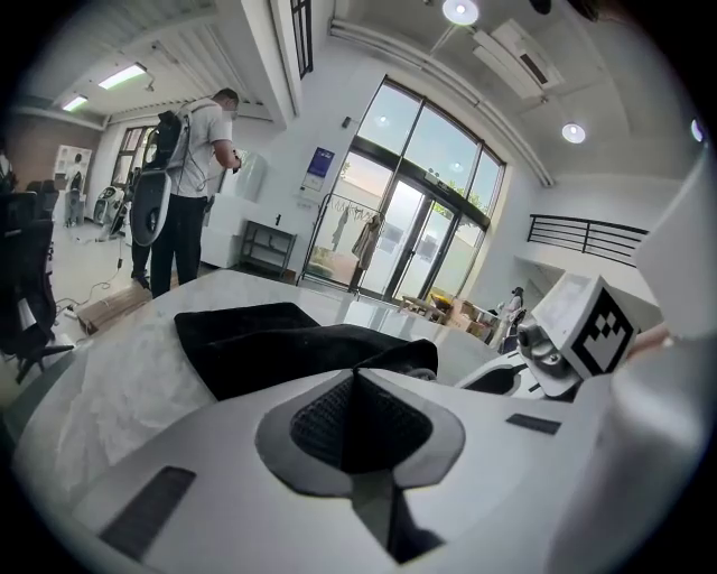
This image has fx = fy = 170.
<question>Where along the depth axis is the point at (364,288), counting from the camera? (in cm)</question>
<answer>About 321.4 cm</answer>
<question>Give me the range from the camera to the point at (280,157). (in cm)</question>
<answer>About 203.3 cm</answer>
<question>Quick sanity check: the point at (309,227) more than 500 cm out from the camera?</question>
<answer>No</answer>
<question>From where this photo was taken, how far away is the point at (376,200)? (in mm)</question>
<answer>About 2713 mm</answer>
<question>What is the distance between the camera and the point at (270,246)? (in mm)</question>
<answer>About 2316 mm</answer>
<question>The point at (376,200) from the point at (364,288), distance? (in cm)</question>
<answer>About 163.5 cm</answer>
